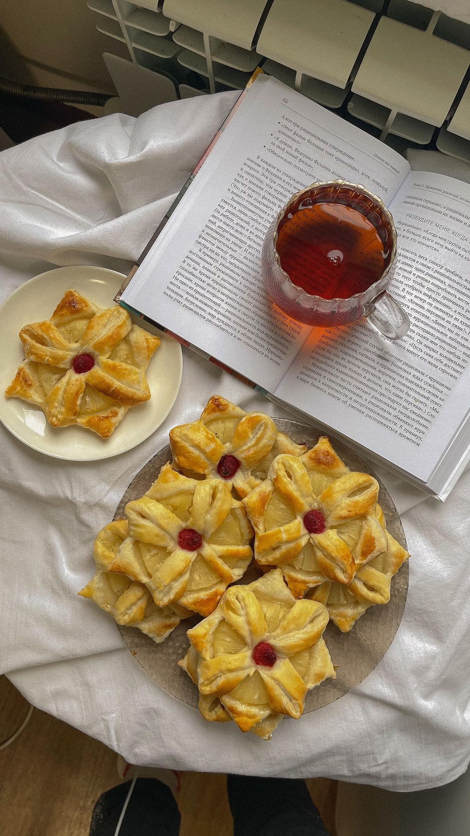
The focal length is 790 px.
### What's the depth to the amber tea @ 332,248 in m? Just the number.
0.544

### Kindly provide the distance between the book page @ 239,220 and the amber tea @ 332,248. Use m. Just the number.
0.084

### Can I get the width of the pastry on white plate @ 84,365 in m? Just the number.
0.113

